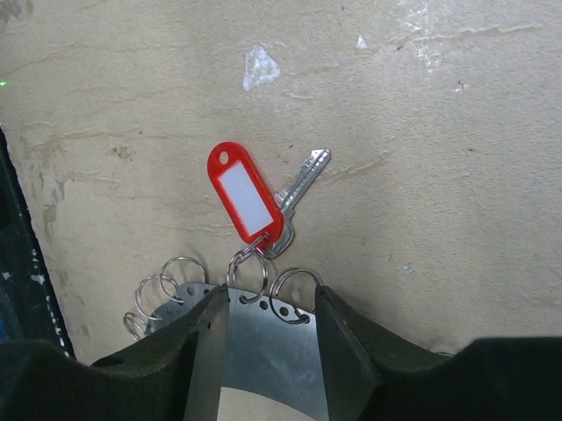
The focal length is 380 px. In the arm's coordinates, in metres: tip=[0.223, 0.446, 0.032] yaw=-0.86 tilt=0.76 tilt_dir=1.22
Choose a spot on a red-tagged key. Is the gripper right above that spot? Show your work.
Red-tagged key: pixel (247, 194)
Where the gripper would land: (288, 270)
Error right in the image ≈ -0.018 m
Error up in the image ≈ 0.033 m
Image right, in the arm's axes = (cos(yaw), sin(yaw)) = (cos(-0.86), sin(-0.86)) = (0.652, -0.758)
Image up, in the arm's axes = (-sin(yaw), cos(yaw)) = (0.758, 0.652)
Move = error right × image right + error up × image up = -0.018 × (0.652, -0.758) + 0.033 × (0.758, 0.652) = (0.013, 0.035) m
Goal = tip + move = (0.223, 0.446) + (0.013, 0.035) = (0.236, 0.481) m
Length of the move = √(0.013² + 0.035²) = 0.037 m
Lined up (within 0.02 m)? 0.037 ≥ 0.02, so no
